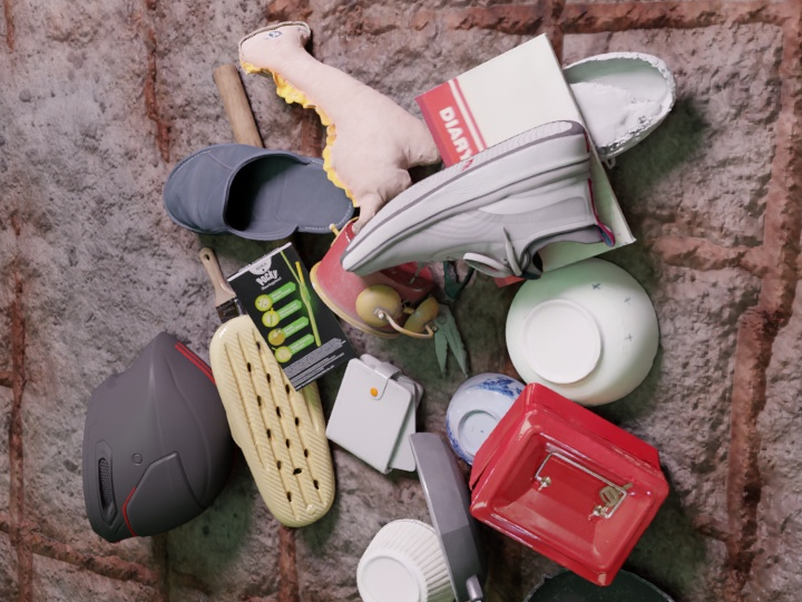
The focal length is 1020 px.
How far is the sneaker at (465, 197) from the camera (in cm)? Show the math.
Edges: (343, 268), (592, 160)
Real size across the line of sight ≈ 25.5 cm
Size in the image = sqrt((592 - 343)^2 + (268 - 160)^2) = 271 px
Depth = focal length * real size / size in the image = 1020 * 25.5 / 271 = 96.0 cm
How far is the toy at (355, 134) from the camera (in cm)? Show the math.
Edges: (278, 23), (402, 191)
Real size across the line of sight ≈ 22.3 cm
Size in the image = sqrt((402 - 278)^2 + (191 - 23)^2) = 209 px
Depth = focal length * real size / size in the image = 1020 * 22.3 / 209 = 108.8 cm
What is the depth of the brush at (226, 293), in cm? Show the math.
Edges: (202, 247), (224, 331)
Real size across the line of sight ≈ 10.6 cm
Size in the image = sqrt((224 - 202)^2 + (331 - 247)^2) = 87 px
Depth = focal length * real size / size in the image = 1020 * 10.6 / 87 = 124.3 cm
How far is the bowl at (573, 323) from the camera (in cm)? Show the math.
Edges: (505, 332), (659, 332)
Real size across the line of sight ≈ 15.2 cm
Size in the image = 659 - 505 = 154 px
Depth = focal length * real size / size in the image = 1020 * 15.2 / 154 = 100.7 cm
